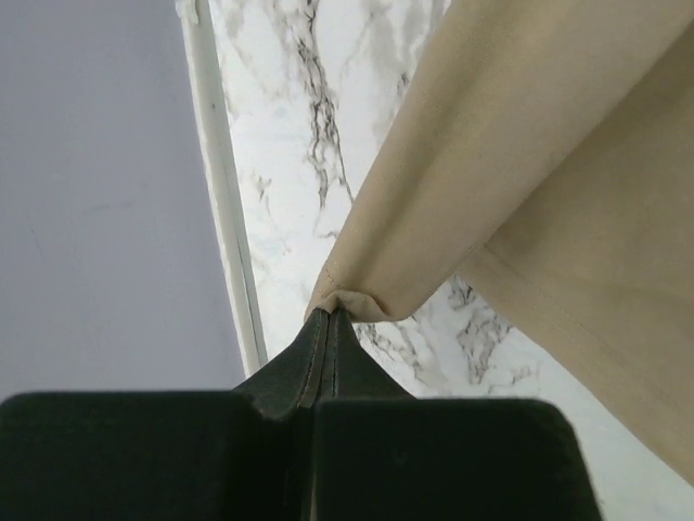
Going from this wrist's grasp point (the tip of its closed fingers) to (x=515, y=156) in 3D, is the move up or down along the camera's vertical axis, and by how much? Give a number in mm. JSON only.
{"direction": "up", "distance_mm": 51}

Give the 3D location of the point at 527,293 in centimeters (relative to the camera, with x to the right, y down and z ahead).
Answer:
(7.4, 1.2, 17.7)

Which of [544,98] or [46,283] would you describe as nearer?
[544,98]

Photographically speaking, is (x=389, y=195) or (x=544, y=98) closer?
(x=544, y=98)

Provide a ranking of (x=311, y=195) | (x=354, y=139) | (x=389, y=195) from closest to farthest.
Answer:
(x=389, y=195), (x=354, y=139), (x=311, y=195)

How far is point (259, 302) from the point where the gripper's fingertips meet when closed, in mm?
172

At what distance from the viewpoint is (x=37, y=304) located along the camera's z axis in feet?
0.776

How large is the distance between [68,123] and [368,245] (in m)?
0.195

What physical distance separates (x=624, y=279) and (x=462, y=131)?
8.5cm

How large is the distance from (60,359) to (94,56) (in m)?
0.176

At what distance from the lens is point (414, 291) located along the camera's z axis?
158 mm

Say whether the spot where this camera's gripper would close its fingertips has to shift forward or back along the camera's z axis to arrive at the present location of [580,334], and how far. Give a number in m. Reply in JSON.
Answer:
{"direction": "forward", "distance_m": 0.020}

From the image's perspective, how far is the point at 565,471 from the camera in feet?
0.096

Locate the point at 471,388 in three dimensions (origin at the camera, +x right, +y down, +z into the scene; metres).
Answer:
(0.062, 0.063, 0.218)

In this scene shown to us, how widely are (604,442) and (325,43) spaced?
8.56 inches

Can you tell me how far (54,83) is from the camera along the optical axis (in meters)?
0.220

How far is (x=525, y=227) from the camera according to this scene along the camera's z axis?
168 mm

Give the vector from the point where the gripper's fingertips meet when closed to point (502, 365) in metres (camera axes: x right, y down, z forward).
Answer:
(0.079, 0.028, 0.052)

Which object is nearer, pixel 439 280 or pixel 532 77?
pixel 532 77

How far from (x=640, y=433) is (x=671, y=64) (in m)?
0.137

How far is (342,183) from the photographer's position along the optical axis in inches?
8.71

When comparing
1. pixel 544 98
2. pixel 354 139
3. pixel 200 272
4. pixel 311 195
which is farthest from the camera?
pixel 200 272

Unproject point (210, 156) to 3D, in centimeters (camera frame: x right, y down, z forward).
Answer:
(-9.6, -7.5, 29.4)

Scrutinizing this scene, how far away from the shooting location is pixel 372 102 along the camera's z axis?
0.192m

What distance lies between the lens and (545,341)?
180mm

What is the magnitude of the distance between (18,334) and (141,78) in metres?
0.163

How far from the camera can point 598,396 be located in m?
0.176
